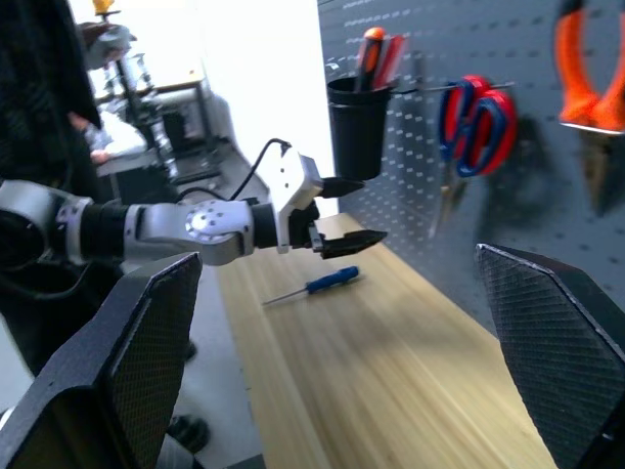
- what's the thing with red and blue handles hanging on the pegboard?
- it's a pair of scissors.
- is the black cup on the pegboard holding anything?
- yes, it has a few tools with orange and red parts sticking out of it.
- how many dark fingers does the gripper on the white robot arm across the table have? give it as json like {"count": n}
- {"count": 2}
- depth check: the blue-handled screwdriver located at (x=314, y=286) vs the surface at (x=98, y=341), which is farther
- The blue-handled screwdriver located at (x=314, y=286)
